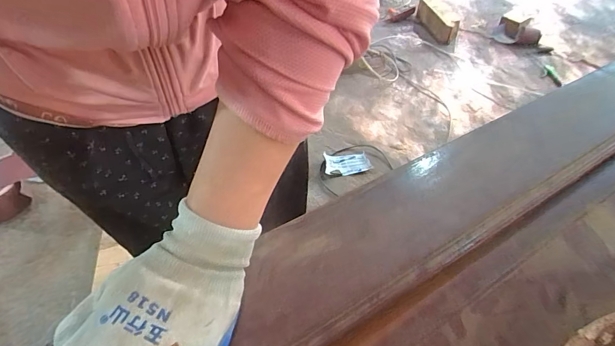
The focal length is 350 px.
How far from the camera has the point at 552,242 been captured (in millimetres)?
325

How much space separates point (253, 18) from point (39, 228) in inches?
53.57

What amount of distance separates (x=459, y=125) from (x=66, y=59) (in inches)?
63.77

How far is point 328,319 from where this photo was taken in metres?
0.271

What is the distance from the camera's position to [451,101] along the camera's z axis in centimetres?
184.2

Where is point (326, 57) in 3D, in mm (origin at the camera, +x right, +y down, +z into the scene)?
(11, -68, 208)

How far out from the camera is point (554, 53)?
2.272 m

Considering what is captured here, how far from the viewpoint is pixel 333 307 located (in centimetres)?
27.7

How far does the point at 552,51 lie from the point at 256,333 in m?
2.806

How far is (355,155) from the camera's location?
1489 mm

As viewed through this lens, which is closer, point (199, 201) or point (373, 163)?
point (199, 201)

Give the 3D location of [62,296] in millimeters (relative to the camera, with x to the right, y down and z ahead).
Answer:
(-723, 363, 1045)

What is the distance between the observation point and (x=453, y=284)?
0.998 feet

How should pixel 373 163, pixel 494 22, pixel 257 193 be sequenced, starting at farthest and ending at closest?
pixel 494 22, pixel 373 163, pixel 257 193

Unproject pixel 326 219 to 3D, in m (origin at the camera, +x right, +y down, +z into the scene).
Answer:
(0.018, 0.044, 0.331)

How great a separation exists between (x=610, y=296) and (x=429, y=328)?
0.497ft

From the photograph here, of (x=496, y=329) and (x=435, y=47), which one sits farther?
(x=435, y=47)

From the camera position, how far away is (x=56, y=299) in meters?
1.038

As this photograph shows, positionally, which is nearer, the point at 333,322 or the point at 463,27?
the point at 333,322

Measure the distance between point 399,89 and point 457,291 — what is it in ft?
5.550

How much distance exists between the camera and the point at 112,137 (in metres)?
0.418

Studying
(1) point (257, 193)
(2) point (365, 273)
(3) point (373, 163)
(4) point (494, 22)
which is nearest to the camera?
(1) point (257, 193)

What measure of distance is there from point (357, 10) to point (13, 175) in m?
1.499
